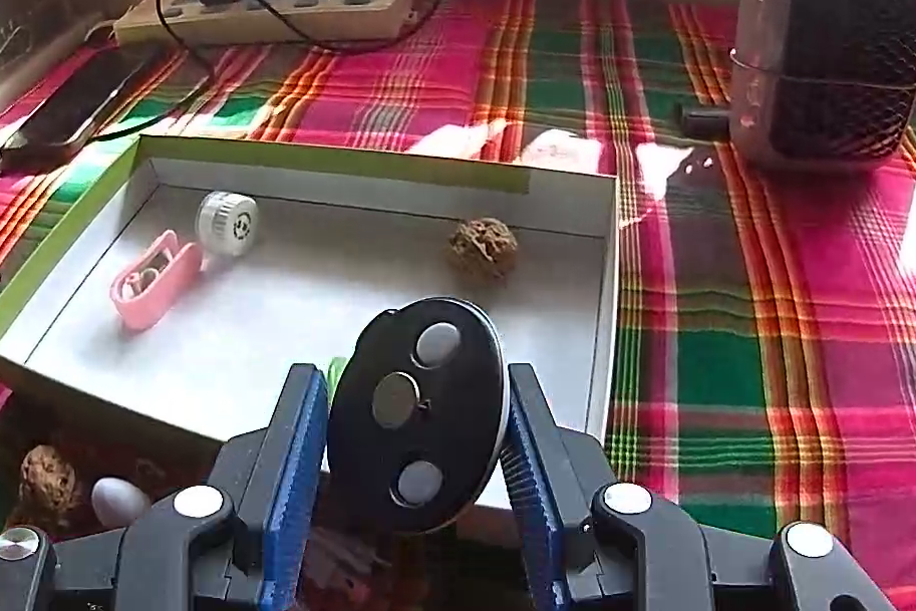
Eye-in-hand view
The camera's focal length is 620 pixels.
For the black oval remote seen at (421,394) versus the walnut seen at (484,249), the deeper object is the walnut.
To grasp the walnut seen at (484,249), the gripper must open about 1.1in.
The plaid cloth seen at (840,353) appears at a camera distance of 8.1in.
